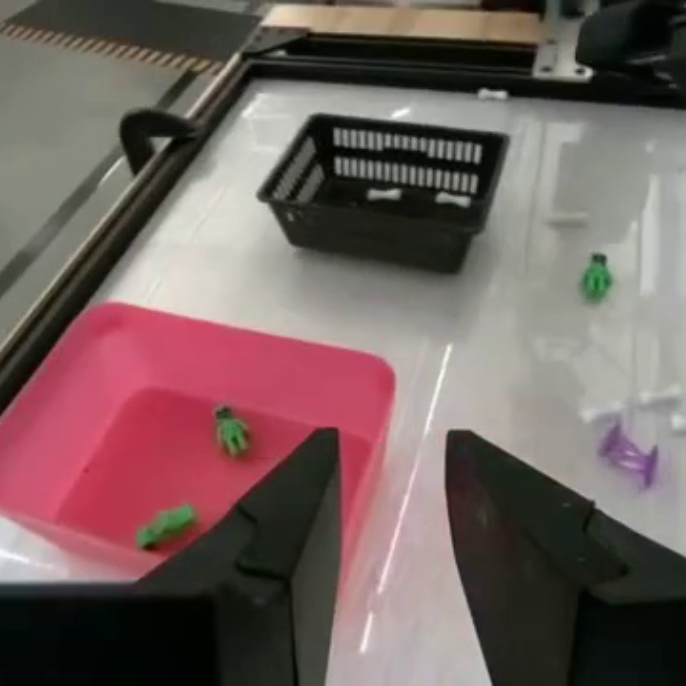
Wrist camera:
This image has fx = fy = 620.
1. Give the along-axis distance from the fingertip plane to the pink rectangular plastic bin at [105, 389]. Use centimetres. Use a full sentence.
The axial distance from the jaws to the pink rectangular plastic bin at [105, 389] is 24.0cm.
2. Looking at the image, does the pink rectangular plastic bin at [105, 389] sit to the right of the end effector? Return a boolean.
false
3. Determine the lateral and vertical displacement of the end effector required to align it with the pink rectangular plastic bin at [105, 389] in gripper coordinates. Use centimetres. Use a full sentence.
Aligning the claw with the pink rectangular plastic bin at [105, 389] in the gripper's own frame takes 15.0cm to the left and 9.3cm down.
